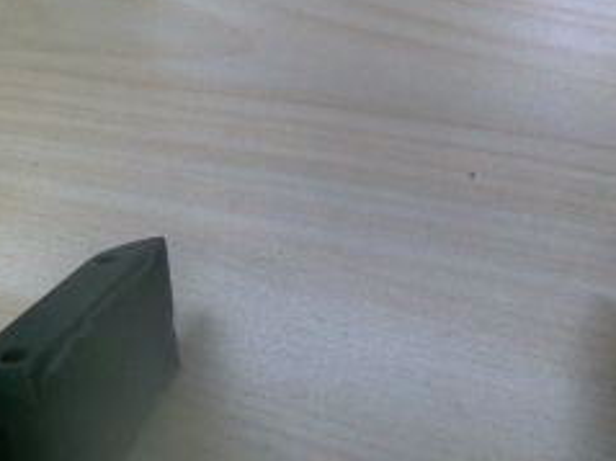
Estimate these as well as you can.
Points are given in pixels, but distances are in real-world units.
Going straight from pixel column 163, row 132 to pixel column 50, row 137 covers 3.2 cm.
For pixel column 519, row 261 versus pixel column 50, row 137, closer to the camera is pixel column 519, row 261.
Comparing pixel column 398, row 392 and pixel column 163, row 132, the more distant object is pixel column 163, row 132.
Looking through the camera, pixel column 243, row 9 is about 18.4 cm away.
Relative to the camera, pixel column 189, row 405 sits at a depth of 12.4 cm.
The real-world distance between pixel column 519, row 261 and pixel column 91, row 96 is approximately 13.0 cm.
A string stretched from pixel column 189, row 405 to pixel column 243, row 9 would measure 12.6 cm.
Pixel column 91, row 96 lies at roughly 17.1 cm from the camera.
